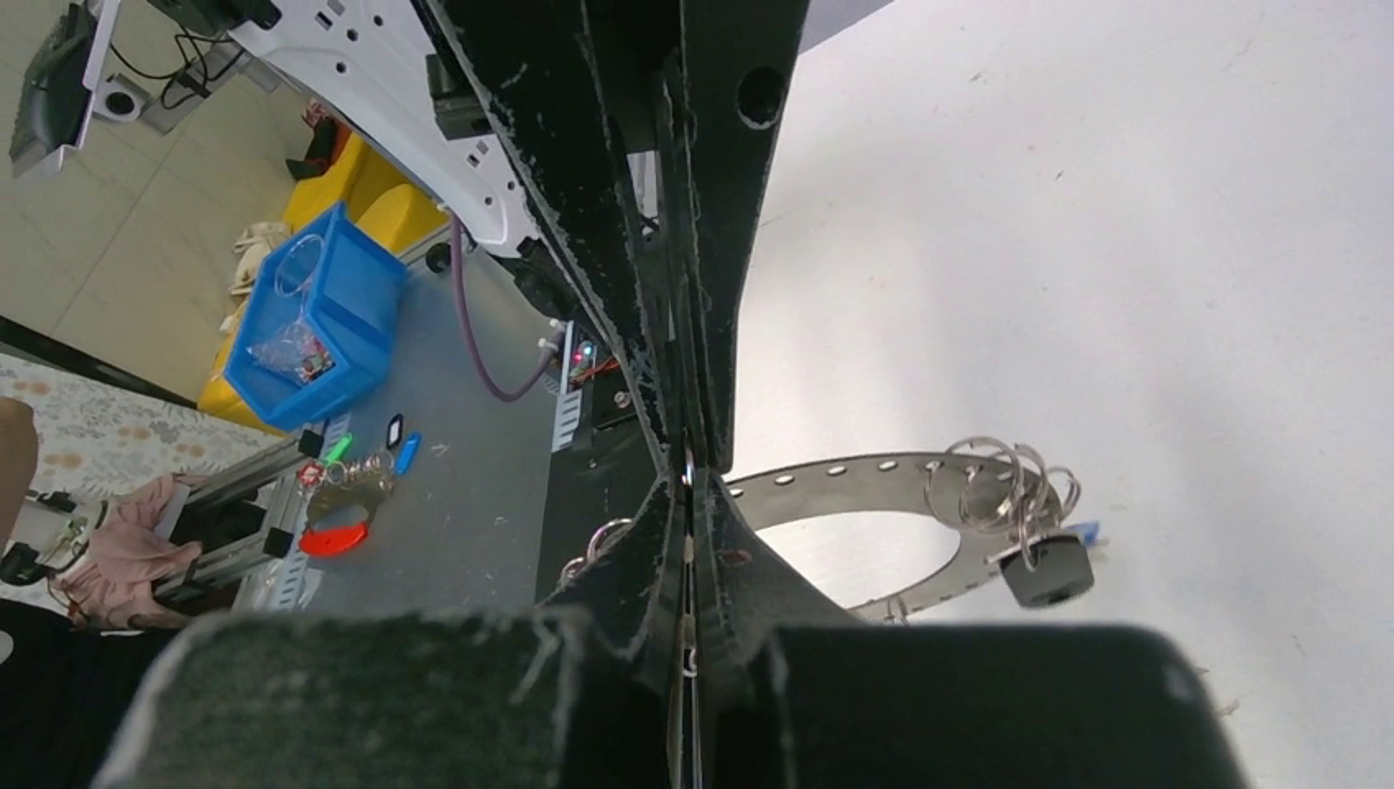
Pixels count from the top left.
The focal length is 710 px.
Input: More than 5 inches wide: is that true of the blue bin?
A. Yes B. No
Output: A
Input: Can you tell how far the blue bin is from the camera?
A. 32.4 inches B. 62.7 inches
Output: A
